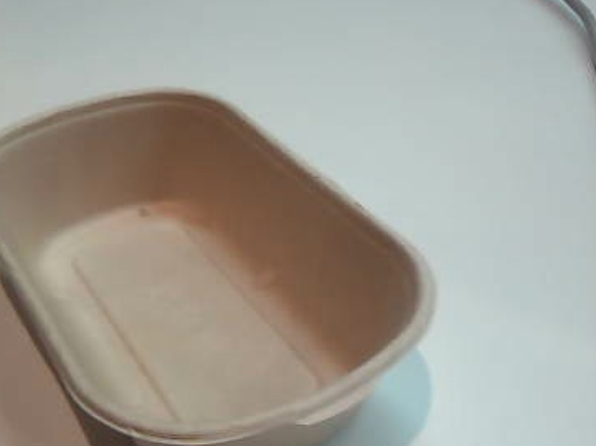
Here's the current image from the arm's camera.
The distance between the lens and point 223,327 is 0.275 metres.
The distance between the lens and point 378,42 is 0.481 metres.
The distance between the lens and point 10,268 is 0.233 metres.
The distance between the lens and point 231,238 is 0.313 metres.
